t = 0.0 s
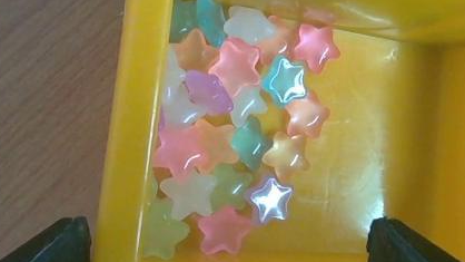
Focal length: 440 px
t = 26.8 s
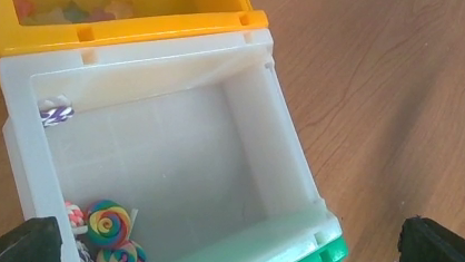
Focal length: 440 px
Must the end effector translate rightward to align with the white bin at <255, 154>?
yes
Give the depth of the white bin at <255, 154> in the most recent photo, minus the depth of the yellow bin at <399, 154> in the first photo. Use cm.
10.3
